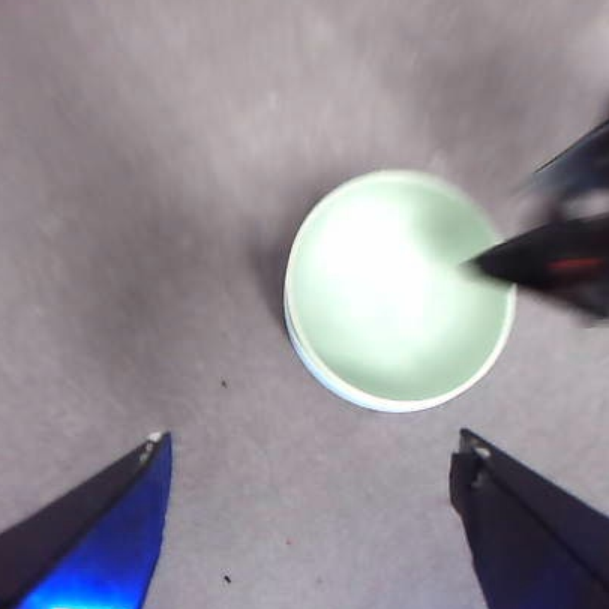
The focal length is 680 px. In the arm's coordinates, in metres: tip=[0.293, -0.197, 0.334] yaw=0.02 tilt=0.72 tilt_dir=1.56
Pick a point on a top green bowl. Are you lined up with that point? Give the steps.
Top green bowl: at (395, 323)
Going straight down, the gripper lands at: (306, 538)
Offset right in the picture ≈ 0.063 m
Offset up in the picture ≈ 0.140 m
Picture right, in the arm's axes = (cos(yaw), sin(yaw)) = (cos(0.02), sin(0.02)) = (1.000, 0.020)
Picture up, in the arm's axes = (-sin(yaw), cos(yaw)) = (-0.020, 1.000)
Move = offset right · picture right + offset up · picture up = 0.063 · (1.000, 0.020) + 0.140 · (-0.020, 1.000) = (0.060, 0.141) m
New position = tip + move = (0.293, -0.197) + (0.060, 0.141) = (0.353, -0.056) m
Distance to move = √(0.060² + 0.141²) = 0.153 m
Lined up (within 0.02 m)? 0.153 ≥ 0.02, so no
